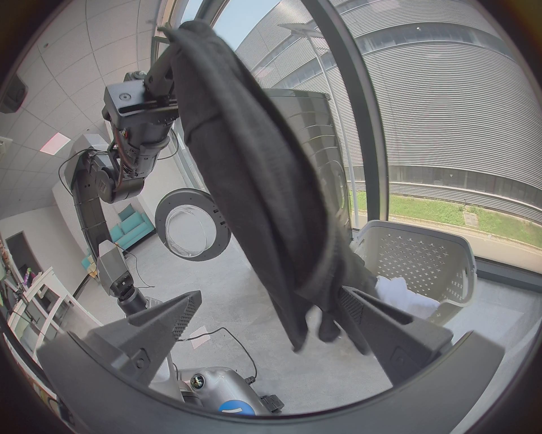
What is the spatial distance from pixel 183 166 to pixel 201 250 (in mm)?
3872

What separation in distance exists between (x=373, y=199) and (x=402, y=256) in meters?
0.273

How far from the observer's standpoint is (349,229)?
0.700 m

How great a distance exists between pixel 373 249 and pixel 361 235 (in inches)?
5.12

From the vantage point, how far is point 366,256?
1.730 ft

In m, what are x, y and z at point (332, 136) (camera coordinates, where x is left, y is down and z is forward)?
(-0.239, -0.311, 0.497)

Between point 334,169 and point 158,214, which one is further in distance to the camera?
point 158,214

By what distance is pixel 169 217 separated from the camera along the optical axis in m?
0.728

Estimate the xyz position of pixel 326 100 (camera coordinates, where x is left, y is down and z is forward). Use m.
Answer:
(-0.214, -0.453, 0.456)

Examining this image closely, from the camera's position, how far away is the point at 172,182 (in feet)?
12.215

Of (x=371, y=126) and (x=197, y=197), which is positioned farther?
(x=197, y=197)

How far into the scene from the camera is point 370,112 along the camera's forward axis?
396mm

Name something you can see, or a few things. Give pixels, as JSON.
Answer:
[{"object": "cable", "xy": [236, 337]}, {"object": "white cloth", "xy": [403, 296]}]

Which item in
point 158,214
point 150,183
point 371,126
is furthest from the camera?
point 150,183

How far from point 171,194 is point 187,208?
11.5 centimetres

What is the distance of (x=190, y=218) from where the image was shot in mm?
747

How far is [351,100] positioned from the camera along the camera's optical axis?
411 millimetres

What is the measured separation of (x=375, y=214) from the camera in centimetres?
58.6
